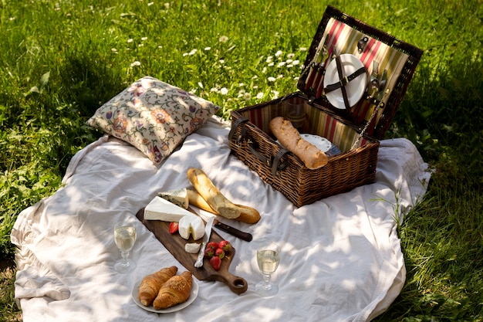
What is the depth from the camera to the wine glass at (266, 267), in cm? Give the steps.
Edges: (268, 245), (266, 296)
True span across the view ~ 24.2 cm
Span in the image = sqrt((268 - 266)**2 + (296 - 245)**2) = 51 px
Focal length ~ 570 px
Distance from the camera = focal length * true span / span in the image = 570 * 24.2 / 51 = 270.5 cm
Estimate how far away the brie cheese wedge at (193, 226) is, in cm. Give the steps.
Edges: (178, 227), (204, 227)
True span across the view ~ 14.1 cm
Span in the image = 204 - 178 = 26 px
Distance from the camera = focal length * true span / span in the image = 570 * 14.1 / 26 = 309.1 cm
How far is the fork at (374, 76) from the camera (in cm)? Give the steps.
Edges: (374, 59), (374, 89)
True span across the view ~ 17.9 cm
Span in the image = 89 - 59 = 30 px
Distance from the camera = focal length * true span / span in the image = 570 * 17.9 / 30 = 340.1 cm
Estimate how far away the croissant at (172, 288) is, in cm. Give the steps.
Edges: (153, 300), (192, 284)
True span across the view ~ 19.7 cm
Span in the image = sqrt((192 - 153)**2 + (300 - 284)**2) = 42 px
Distance from the camera = focal length * true span / span in the image = 570 * 19.7 / 42 = 267.4 cm
